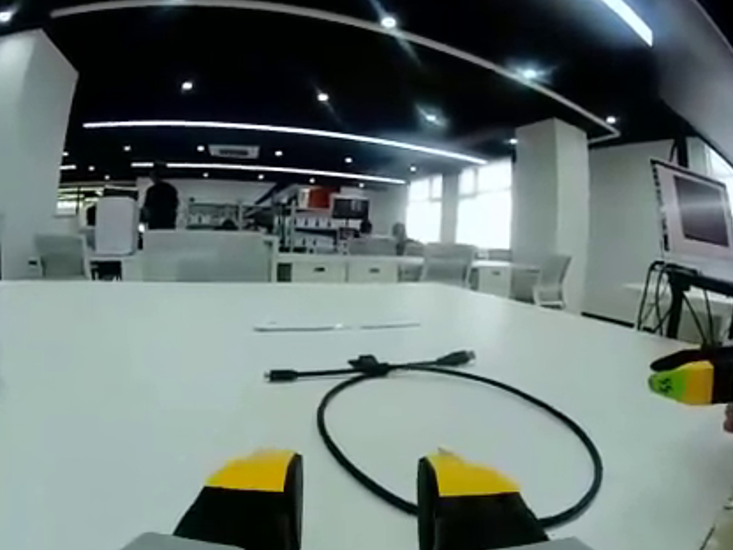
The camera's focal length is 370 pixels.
Q: how far away is the spot at pixel (340, 334) from the camera in this shot
[meters] Digits only.
A: 0.59
Q: Camera-to-spot at pixel (127, 182) range? [meters] Digits only.
A: 5.21
Q: Is it the case that the spot at pixel (527, 89) is closer to the camera than the spot at pixel (524, 80)?
A: no
Q: What is the true 3D distance from the spot at pixel (127, 182) to the spot at pixel (340, 334)? [meters] Digits only.
A: 6.30
Q: Looking at this photo, what's the depth of the spot at pixel (540, 22)? [meters] Digits only.
A: 2.39
Q: Distance of the spot at pixel (208, 533) from the lens? [meters] Digits only.
A: 0.06
Q: Work out how far the spot at pixel (363, 161) is from the camera's viewpoint. [meters] Digits only.
A: 5.91
